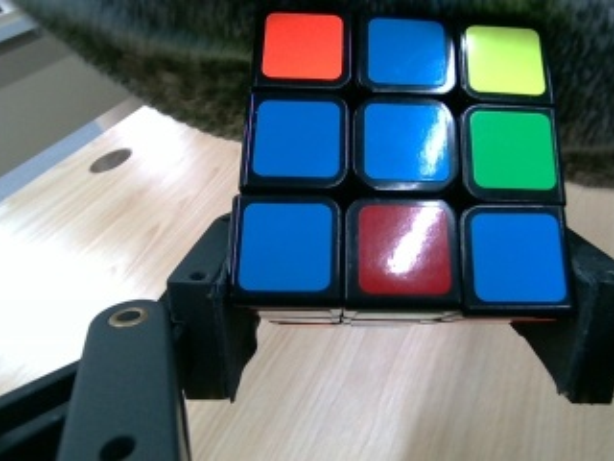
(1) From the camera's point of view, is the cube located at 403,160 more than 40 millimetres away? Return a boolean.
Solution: true
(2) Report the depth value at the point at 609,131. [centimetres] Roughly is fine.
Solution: 11 centimetres.
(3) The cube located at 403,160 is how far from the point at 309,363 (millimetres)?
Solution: Straight line: 161 millimetres.
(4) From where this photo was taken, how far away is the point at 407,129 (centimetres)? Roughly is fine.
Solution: Its depth is about 8 centimetres.
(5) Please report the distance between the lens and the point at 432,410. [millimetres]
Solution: About 181 millimetres.
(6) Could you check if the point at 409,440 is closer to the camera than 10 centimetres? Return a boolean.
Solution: false
